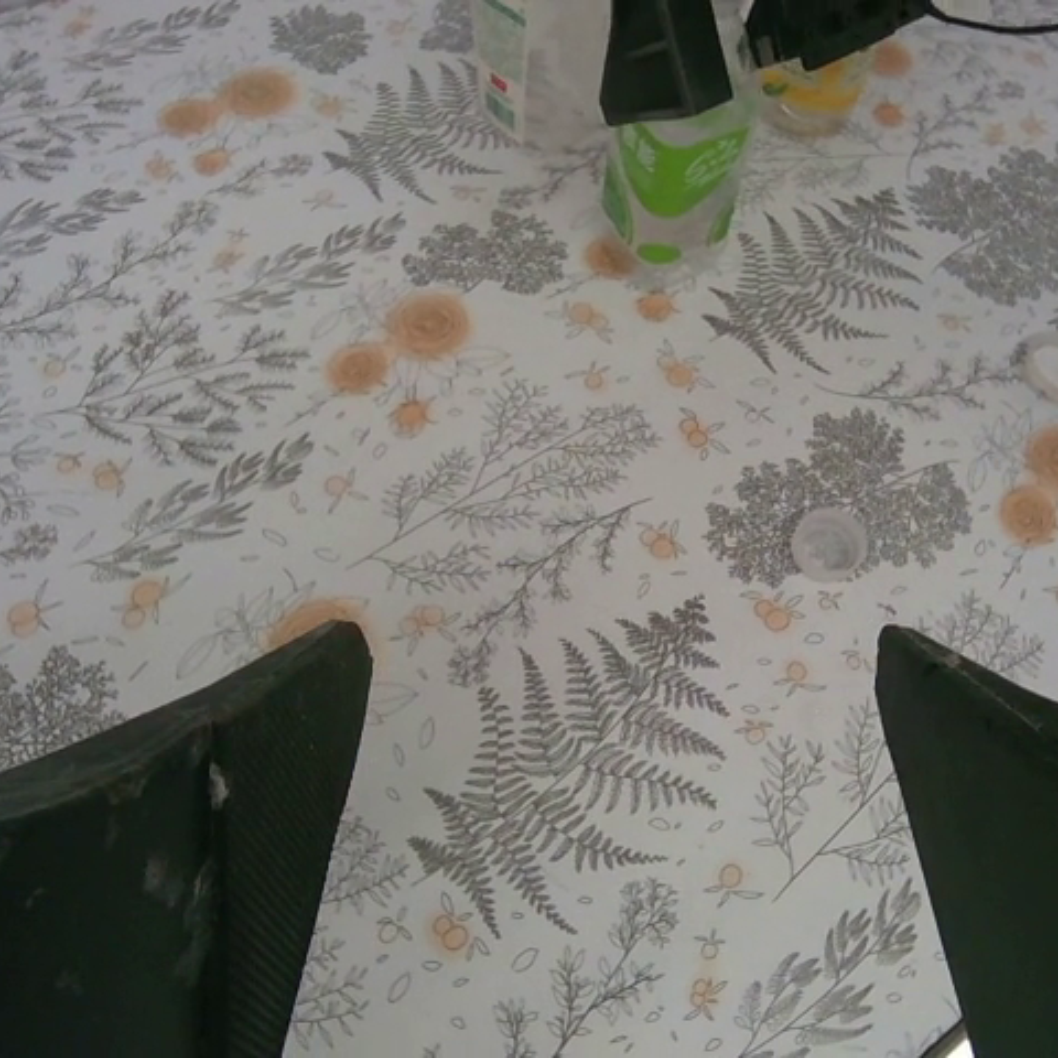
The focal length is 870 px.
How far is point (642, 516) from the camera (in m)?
0.397
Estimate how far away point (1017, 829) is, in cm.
9.8
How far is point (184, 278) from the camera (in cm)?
43.1
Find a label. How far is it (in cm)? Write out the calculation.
Location: (671, 177)
Edge pixels: (624, 170), (729, 172)
Size in pixels = √((729 − 624)² + (172 − 170)²) = 105 px
Physical size ≈ 4.8 cm
Distance = focal length × physical size / size in pixels = 870 × 4.8 / 105 = 39.8 cm
